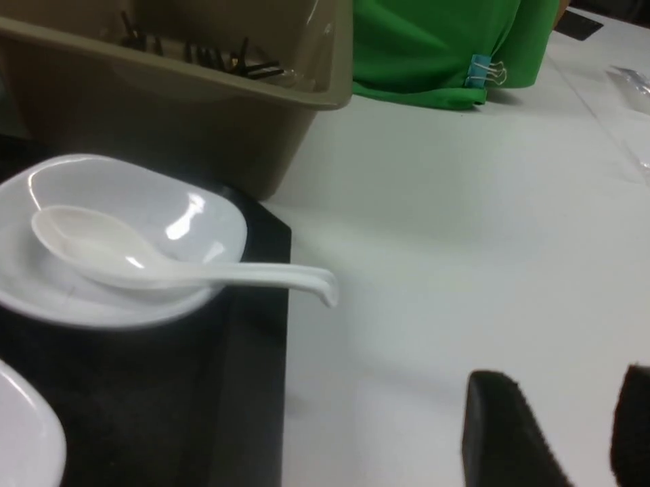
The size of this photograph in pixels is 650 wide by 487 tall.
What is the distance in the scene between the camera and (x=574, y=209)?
525 millimetres

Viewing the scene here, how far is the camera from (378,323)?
1.159ft

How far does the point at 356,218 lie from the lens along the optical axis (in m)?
0.44

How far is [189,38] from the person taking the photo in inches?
23.54

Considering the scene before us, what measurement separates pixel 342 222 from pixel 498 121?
303mm

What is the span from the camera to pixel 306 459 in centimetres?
27.1

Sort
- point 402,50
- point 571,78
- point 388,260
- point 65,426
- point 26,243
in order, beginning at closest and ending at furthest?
point 65,426 → point 26,243 → point 388,260 → point 402,50 → point 571,78

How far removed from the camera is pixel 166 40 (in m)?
0.60

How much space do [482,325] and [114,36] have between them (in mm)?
406

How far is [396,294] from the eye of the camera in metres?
0.38

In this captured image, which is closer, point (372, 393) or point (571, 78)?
point (372, 393)

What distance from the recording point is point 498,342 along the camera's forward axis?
0.36 metres

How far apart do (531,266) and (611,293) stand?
58mm

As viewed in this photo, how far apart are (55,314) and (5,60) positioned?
0.17m

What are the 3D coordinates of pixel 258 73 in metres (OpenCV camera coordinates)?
(-0.063, -0.161, 0.589)

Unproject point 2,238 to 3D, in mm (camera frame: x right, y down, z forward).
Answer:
(-160, -2, 313)

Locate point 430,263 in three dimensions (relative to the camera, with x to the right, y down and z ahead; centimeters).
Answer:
(7.2, 1.4, 41.3)

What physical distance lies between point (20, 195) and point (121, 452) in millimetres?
156

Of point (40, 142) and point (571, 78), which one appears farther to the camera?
point (571, 78)

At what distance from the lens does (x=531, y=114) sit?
2.261 feet

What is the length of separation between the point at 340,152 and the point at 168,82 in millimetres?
194

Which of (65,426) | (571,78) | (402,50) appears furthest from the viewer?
(571,78)
